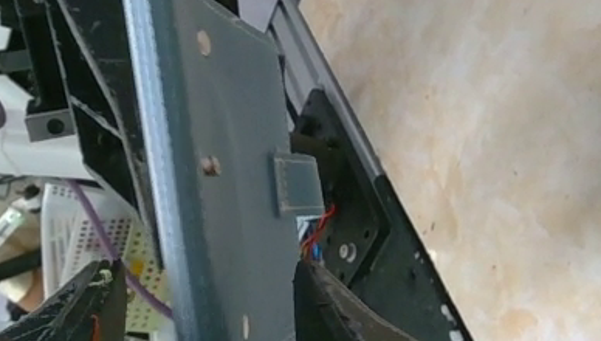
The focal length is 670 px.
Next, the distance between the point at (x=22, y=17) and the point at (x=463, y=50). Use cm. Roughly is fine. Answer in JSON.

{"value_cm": 28}

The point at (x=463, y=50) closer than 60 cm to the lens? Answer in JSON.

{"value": true}

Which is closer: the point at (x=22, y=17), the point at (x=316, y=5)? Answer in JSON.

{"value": "point at (x=22, y=17)"}

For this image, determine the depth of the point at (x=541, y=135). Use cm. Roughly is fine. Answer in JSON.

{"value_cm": 34}

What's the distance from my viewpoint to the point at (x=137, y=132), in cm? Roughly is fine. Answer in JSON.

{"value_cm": 17}

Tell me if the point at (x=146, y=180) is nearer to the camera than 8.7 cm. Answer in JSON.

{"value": false}

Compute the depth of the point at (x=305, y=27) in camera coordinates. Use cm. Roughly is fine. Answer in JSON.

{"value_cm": 68}

